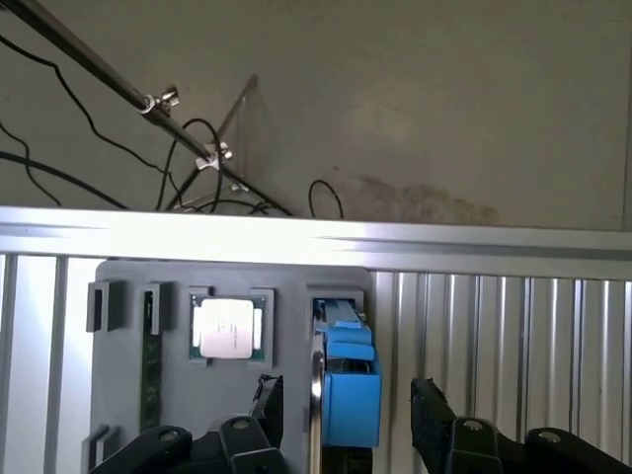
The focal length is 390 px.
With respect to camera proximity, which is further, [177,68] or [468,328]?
[177,68]

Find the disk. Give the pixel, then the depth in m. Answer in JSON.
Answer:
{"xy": [348, 380], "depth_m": 0.138}

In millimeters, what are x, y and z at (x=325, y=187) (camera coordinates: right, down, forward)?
(30, -160, 1147)

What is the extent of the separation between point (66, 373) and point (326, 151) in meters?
0.96

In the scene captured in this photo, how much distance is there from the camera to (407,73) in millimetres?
1170

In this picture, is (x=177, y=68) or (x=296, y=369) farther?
(x=177, y=68)

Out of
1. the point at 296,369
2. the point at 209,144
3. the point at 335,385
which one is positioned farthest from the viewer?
the point at 209,144

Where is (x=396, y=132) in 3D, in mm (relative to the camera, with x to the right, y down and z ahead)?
(243, -326, 1161)

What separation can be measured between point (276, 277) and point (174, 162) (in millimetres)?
1006

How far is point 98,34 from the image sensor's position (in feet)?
3.89

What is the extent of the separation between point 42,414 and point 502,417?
0.35 metres

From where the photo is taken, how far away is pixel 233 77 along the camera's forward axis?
45.93 inches

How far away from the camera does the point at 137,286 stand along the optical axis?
0.29 m

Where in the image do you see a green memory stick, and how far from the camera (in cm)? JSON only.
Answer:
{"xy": [150, 365], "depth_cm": 27.5}

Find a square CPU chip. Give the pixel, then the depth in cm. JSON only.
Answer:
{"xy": [227, 329], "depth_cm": 27.6}

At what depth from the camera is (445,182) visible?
1155 mm

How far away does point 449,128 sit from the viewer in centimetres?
116.4

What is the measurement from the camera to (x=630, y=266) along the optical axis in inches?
11.78

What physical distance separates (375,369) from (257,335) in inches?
5.92

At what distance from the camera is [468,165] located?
115.8cm
